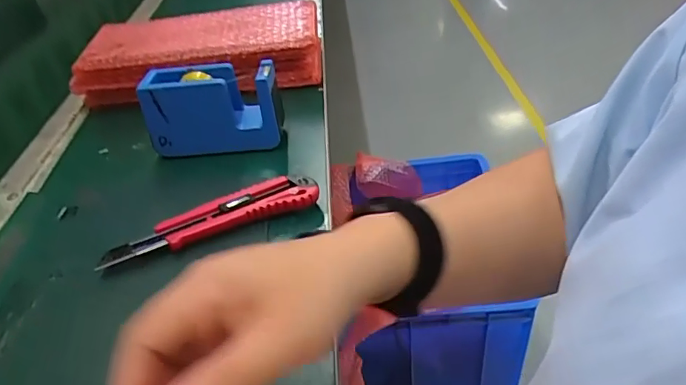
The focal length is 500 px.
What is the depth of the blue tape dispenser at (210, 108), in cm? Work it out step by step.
Edges: (143, 115), (281, 103)
Actual size across the line of sight ≈ 14.1 cm
Size in pixels = sqrt((281 - 143)^2 + (115 - 103)^2) = 139 px
Distance from the camera = focal length * actual size / size in pixels = 500 * 14.1 / 139 = 50.7 cm
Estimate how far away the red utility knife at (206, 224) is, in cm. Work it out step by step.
Edges: (102, 256), (319, 187)
Actual size across the line of sight ≈ 18.9 cm
Size in pixels = sqrt((319 - 102)^2 + (256 - 187)^2) = 228 px
Distance from the camera = focal length * actual size / size in pixels = 500 * 18.9 / 228 = 41.4 cm
